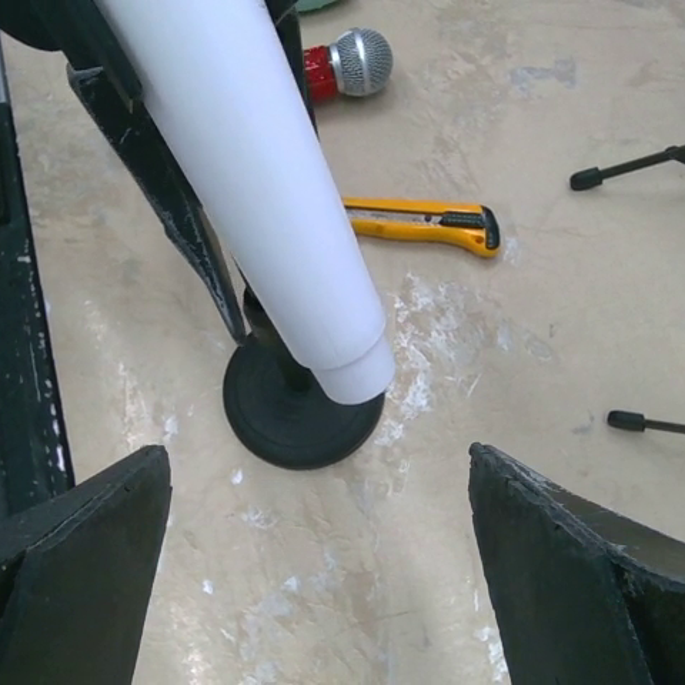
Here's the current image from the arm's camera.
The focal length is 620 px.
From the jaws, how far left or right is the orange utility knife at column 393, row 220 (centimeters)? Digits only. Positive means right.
+5.1
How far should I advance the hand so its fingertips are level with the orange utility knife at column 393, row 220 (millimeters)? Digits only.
298
